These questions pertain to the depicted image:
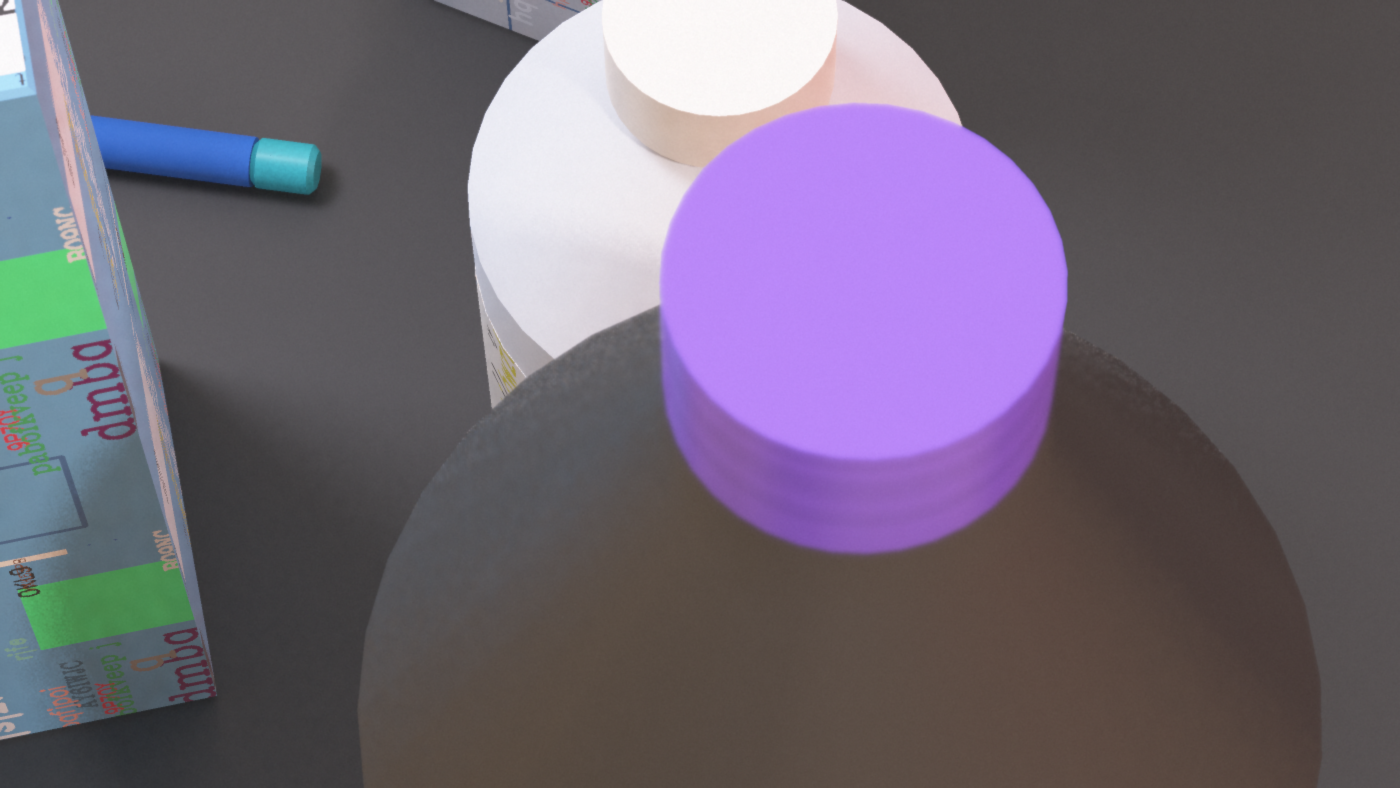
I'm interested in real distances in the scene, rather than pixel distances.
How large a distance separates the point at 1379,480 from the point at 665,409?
34.3cm

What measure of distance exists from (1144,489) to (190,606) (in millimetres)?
277

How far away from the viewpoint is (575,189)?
0.520 metres

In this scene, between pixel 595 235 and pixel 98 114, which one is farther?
pixel 98 114

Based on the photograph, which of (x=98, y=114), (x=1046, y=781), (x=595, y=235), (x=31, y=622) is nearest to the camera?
(x=1046, y=781)

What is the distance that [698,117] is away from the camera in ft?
1.625

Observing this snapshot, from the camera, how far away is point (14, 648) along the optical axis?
0.581 metres

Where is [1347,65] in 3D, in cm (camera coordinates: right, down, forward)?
(10.9, -5.5, 66.4)

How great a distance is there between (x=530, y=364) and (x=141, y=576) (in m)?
0.073

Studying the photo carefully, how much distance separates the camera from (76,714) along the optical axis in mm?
606

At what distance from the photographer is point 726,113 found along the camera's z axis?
1.623 feet

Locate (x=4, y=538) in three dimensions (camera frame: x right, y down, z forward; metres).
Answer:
(-0.097, 0.020, 0.550)

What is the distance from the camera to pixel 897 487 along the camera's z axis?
0.944 feet

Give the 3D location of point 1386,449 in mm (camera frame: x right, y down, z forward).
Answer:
(110, 9, 630)

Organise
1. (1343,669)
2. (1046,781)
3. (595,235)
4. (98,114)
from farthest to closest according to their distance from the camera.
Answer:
(98,114) > (1343,669) > (595,235) > (1046,781)

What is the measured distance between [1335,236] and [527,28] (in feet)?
0.457

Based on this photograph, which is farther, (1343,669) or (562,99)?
(1343,669)

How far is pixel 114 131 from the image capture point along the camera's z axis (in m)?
0.650

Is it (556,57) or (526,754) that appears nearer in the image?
(526,754)

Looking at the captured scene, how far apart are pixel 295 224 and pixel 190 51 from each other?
3.9 centimetres

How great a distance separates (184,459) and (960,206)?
355 millimetres

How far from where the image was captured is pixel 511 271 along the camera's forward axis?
530 mm

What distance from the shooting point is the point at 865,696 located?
31.0cm
